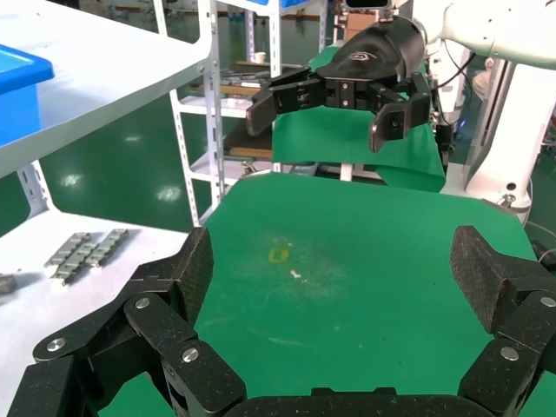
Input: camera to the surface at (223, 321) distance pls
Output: 52.2cm
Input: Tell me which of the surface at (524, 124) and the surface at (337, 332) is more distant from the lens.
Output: the surface at (524, 124)
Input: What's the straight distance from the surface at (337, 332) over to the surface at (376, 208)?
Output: 33.1cm
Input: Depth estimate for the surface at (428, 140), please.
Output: 139.5cm
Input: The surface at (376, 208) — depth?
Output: 76.5cm
